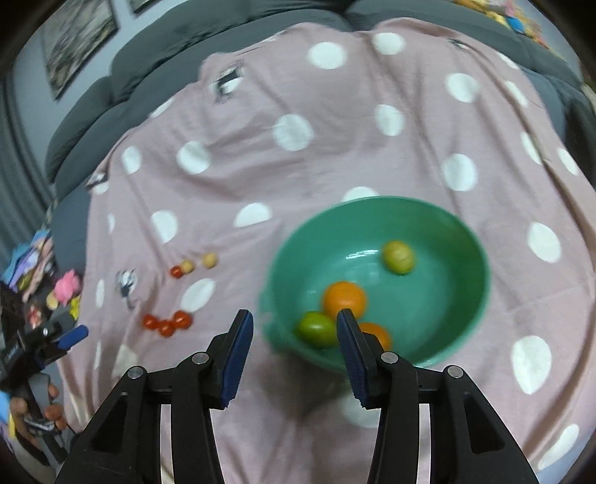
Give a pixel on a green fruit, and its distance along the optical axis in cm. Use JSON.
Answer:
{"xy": [316, 328], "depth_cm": 21.0}

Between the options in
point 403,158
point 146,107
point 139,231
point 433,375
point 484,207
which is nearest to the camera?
point 433,375

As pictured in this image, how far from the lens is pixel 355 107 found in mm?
359

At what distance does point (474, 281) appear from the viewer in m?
0.165

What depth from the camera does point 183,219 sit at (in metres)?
0.436

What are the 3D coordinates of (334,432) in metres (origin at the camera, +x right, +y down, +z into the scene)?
(0.032, 0.153, 0.154)

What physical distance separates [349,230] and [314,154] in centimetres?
20.0

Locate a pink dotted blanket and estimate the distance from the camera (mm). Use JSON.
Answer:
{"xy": [335, 123], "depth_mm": 374}

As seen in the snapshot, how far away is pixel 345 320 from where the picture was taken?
0.107 metres

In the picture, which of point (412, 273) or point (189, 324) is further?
point (189, 324)

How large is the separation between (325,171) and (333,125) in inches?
3.70

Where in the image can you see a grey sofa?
[123,82]

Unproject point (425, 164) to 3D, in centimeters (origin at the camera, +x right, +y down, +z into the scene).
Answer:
(23.8, -16.8, 35.2)

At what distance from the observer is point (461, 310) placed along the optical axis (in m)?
0.175

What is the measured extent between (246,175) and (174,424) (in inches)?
16.88

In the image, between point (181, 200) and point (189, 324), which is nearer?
point (189, 324)

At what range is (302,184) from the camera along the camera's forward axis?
0.427 m

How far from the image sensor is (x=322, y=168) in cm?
41.5

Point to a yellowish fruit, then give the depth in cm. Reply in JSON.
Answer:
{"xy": [399, 257], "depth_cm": 24.9}

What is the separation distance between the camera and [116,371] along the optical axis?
0.765 ft

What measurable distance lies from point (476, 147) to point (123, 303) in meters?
0.747

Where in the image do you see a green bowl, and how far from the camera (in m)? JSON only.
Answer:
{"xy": [458, 238], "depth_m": 0.195}
